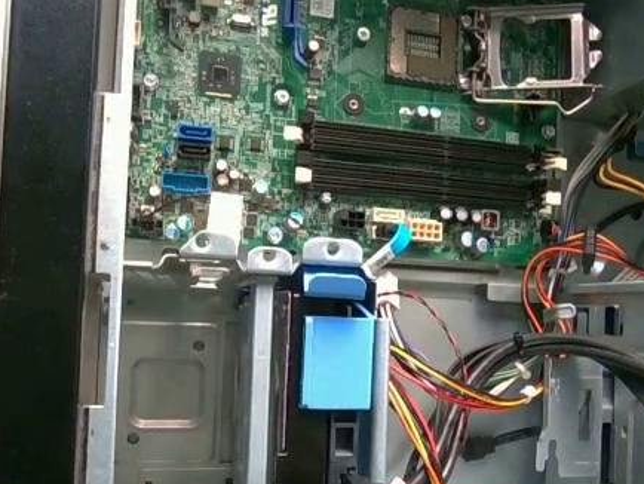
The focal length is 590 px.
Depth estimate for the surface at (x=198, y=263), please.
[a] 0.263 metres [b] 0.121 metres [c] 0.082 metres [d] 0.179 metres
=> [d]
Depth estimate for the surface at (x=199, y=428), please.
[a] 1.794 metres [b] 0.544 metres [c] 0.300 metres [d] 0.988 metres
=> [c]
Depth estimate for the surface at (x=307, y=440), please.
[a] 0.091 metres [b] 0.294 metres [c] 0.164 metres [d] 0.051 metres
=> [c]
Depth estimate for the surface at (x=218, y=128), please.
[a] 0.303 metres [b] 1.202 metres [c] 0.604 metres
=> [a]
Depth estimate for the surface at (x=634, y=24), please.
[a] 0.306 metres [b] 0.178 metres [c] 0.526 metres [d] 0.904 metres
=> [a]
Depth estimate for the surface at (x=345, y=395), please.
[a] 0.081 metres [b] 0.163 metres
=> [b]
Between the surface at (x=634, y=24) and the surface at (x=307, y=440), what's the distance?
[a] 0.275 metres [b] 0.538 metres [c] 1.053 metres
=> [a]
